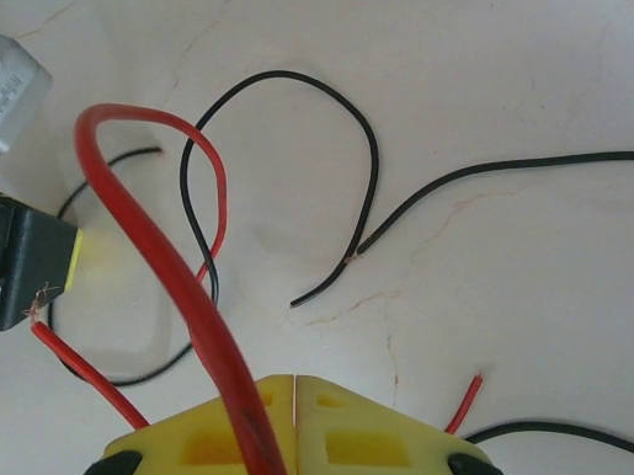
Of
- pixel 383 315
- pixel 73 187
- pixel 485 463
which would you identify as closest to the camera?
pixel 485 463

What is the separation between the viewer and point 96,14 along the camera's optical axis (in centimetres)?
28.6

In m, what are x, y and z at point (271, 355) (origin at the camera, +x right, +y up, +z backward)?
(-0.021, -0.054, -0.222)

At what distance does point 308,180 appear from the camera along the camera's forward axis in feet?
0.739

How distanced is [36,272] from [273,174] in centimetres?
11.9

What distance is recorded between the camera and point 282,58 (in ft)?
0.778

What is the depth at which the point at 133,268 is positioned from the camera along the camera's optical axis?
255 mm

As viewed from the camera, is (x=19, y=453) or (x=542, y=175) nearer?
(x=542, y=175)

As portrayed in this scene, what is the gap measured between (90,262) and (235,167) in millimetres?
103

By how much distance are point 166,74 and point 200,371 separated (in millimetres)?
160

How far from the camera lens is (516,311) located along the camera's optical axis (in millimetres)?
190

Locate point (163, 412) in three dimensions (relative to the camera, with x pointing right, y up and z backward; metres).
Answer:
(-0.077, -0.088, -0.238)

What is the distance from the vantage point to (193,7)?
0.260m

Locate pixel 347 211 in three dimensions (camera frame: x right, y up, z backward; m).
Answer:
(0.013, 0.012, -0.217)

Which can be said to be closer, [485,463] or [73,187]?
[485,463]

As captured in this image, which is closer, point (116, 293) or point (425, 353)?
point (425, 353)

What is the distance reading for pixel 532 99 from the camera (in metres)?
0.196

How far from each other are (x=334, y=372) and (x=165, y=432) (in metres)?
0.148

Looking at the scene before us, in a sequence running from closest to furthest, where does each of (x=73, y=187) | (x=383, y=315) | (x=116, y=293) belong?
(x=383, y=315)
(x=116, y=293)
(x=73, y=187)

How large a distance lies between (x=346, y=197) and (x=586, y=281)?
9.9 centimetres

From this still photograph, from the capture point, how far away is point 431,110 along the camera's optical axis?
209mm

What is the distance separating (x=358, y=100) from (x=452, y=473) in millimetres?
184

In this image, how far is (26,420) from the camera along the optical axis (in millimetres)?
269
